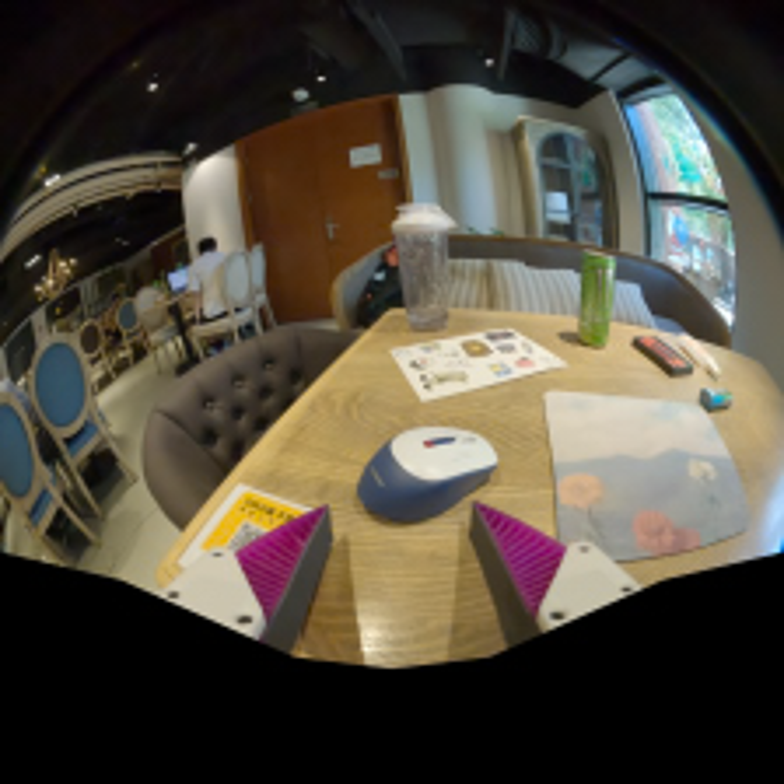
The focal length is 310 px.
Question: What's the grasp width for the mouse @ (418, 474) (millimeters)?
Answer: 63

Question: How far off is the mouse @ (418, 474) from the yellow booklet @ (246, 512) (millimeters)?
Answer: 148

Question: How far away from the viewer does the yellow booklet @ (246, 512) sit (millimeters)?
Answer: 222

